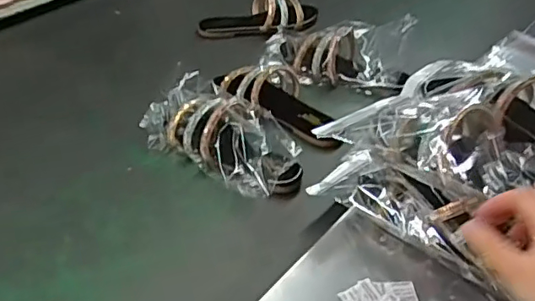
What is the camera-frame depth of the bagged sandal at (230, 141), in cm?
78.7
